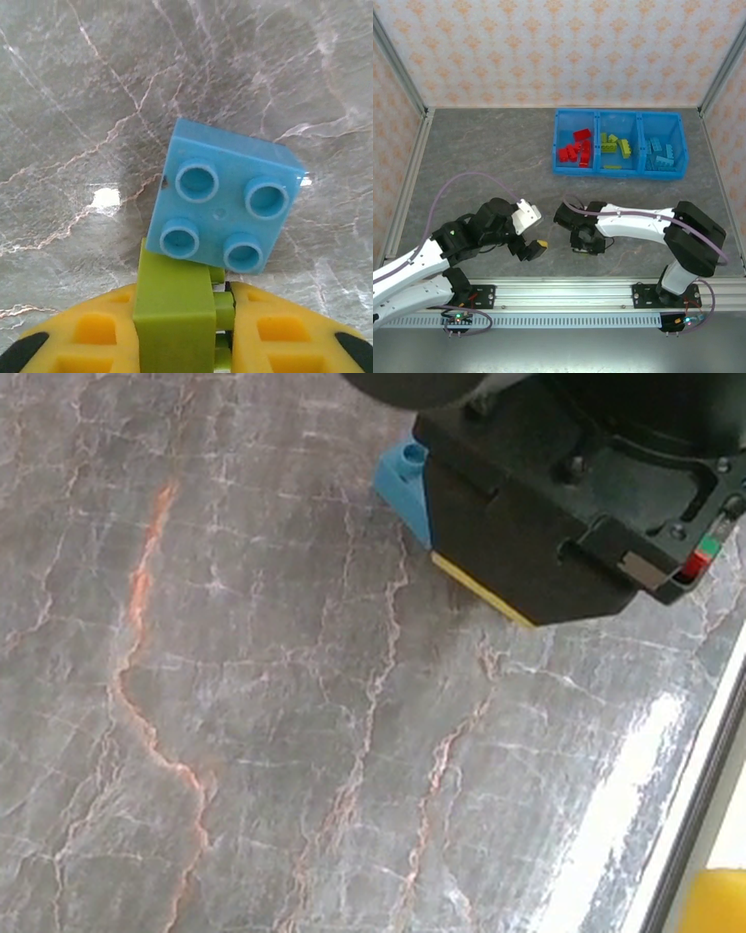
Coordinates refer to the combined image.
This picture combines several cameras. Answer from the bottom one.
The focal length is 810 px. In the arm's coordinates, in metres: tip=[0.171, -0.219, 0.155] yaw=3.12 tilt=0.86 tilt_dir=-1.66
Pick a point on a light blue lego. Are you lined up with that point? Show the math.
Light blue lego: at (403, 486)
Spot straight below the gripper: (246, 929)
Error right in the picture ≈ 0.050 m
Error up in the picture ≈ 0.135 m
Picture right, in the arm's axes = (cos(yaw), sin(yaw)) = (cos(3.12), sin(3.12)) = (-1.000, 0.022)
Picture up, in the arm's axes = (-sin(yaw), cos(yaw)) = (-0.022, -1.000)
Move = error right · picture right + error up · picture up = 0.050 · (-1.000, 0.022) + 0.135 · (-0.022, -1.000) = (-0.053, -0.134) m
New position = tip + move = (0.171, -0.219) + (-0.053, -0.134) = (0.118, -0.353) m
Distance to move = √((-0.053)² + (-0.134)²) = 0.144 m
Lined up (within 0.02 m)? 0.144 ≥ 0.02, so no
